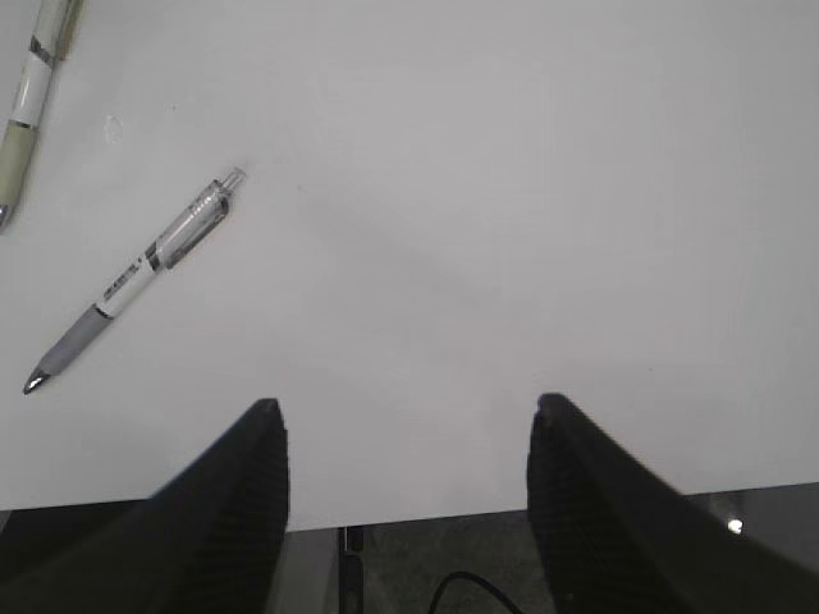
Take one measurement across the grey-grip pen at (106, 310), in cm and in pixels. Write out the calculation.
Actual span ≈ 15.1 cm
Endpoints: (24, 393), (243, 174)
Span in the image = sqrt((243 - 24)^2 + (393 - 174)^2) = 310 px
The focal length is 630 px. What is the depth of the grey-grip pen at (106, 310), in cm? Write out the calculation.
Depth = focal length * actual span / span in the image = 630 * 15.1 / 310 = 30.7 cm
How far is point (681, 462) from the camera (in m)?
0.355
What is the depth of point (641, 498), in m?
0.082
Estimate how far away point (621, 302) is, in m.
0.344
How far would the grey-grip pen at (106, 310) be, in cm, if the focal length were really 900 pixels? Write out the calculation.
Depth = focal length * actual span / span in the image = 900 * 15.1 / 310 = 43.8 cm
